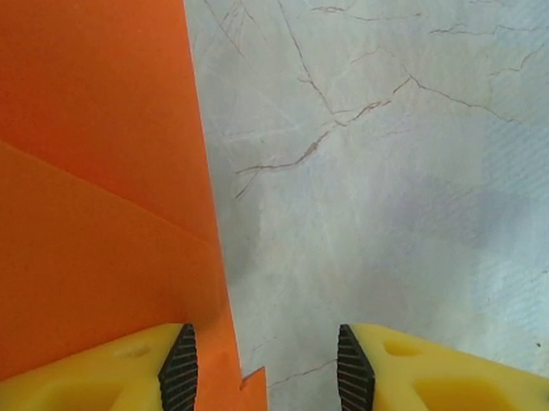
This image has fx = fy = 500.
distance, fingertips to the orange paper at 38,212 (inches):
2
